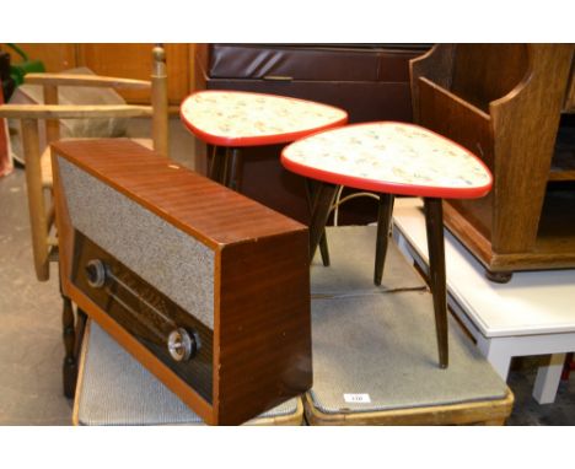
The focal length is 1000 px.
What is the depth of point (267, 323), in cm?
151.2
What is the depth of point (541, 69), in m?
1.842
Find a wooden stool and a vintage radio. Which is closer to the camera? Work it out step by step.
Wooden stool: pixel (392, 176), depth: about 166.5 cm
Vintage radio: pixel (184, 276), depth: about 150.3 cm
Depths: 150.3 < 166.5
Answer: vintage radio
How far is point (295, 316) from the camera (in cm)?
155.0
